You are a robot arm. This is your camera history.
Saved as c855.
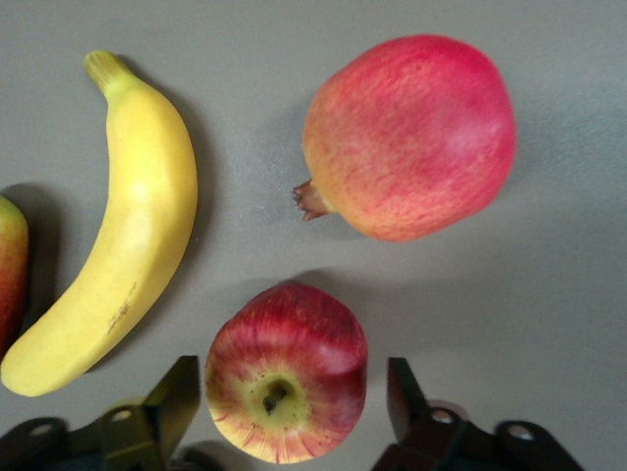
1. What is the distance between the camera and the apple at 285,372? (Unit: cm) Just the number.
14.3
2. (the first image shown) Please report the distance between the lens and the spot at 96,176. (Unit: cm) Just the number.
21.1
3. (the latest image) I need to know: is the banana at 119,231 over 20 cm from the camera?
No.
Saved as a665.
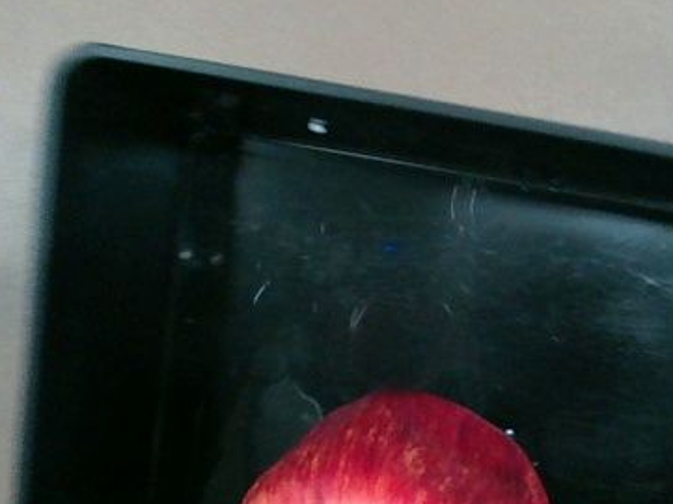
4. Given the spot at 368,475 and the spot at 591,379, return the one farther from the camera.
spot at 591,379
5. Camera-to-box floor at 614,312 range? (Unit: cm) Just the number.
29.4
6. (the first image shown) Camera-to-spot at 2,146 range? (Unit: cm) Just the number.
21.5
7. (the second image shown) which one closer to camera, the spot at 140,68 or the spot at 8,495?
spot at 140,68
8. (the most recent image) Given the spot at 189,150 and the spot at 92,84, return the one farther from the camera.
spot at 189,150
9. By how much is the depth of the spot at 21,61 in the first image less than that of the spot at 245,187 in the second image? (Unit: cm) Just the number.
10.2
